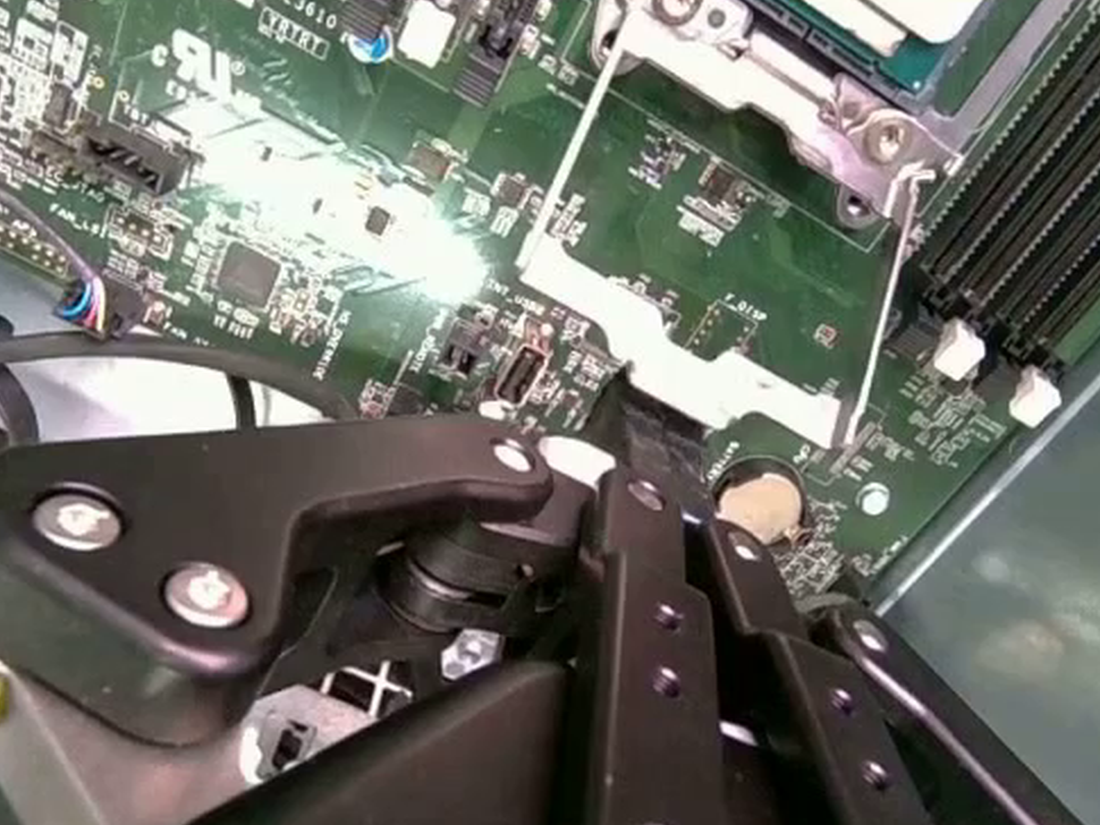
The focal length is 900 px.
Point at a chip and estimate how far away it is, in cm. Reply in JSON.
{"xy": [246, 273], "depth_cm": 18.6}
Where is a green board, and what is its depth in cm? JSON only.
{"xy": [316, 141], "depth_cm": 17.2}
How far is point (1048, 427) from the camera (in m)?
0.195
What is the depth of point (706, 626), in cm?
9.7
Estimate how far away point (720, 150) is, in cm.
17.2
